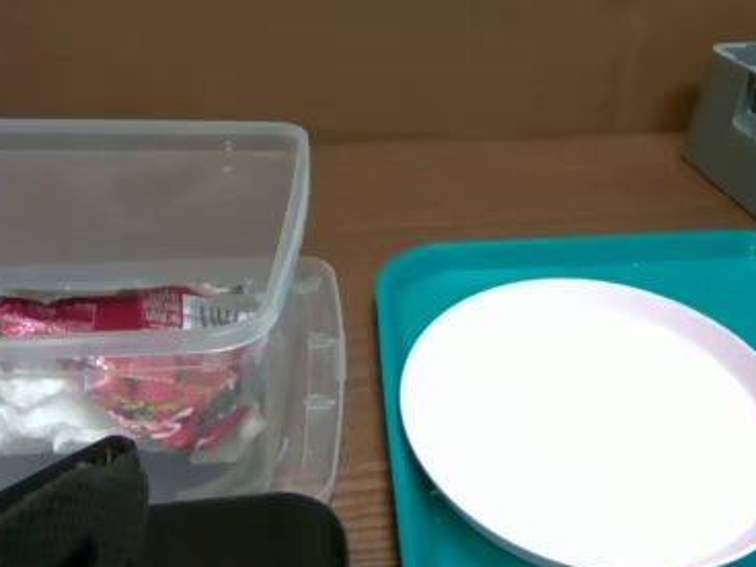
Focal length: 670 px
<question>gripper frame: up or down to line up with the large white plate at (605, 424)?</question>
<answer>down</answer>
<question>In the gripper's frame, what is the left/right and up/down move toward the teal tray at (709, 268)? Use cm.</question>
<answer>right 16.3 centimeters, down 14.5 centimeters</answer>
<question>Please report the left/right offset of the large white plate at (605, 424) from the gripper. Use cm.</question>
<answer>right 6.5 centimeters</answer>
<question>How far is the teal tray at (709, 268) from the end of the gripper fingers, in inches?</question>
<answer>about 15.5 inches</answer>
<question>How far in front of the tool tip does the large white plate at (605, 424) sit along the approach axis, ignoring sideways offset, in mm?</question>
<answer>about 178 millimeters</answer>
